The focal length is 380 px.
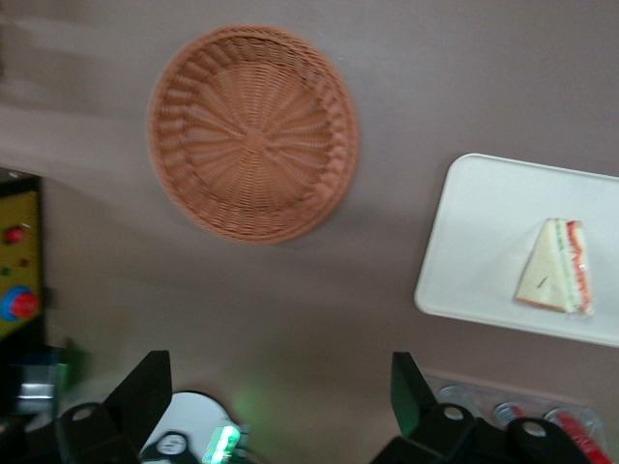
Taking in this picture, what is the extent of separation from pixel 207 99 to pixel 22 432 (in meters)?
0.507

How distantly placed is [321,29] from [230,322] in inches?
19.27

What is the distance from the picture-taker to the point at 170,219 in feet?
2.019

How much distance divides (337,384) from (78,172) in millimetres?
572

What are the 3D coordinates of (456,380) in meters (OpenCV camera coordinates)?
(0.258, 0.256, 0.665)

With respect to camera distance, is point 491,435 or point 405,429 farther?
point 405,429

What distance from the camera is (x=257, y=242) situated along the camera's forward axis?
0.556 metres

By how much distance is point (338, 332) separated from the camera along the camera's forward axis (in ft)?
2.148

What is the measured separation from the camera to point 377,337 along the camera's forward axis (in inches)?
25.69

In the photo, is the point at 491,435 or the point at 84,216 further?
the point at 84,216

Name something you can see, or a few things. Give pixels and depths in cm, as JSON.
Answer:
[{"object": "cream tray", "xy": [484, 243], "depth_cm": 58.5}, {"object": "sandwich", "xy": [558, 270], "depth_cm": 58.8}, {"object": "reddish-brown wicker basket", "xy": [253, 133], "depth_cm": 54.9}]

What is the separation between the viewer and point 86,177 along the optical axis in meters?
0.604

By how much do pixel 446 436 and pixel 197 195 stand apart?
530 mm

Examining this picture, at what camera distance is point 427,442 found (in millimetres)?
91

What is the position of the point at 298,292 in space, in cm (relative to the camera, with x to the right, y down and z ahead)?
(-2.3, 9.4, 63.8)

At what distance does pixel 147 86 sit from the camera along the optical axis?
55.4cm

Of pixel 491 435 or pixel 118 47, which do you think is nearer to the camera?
pixel 491 435

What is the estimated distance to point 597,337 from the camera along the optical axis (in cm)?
61.9
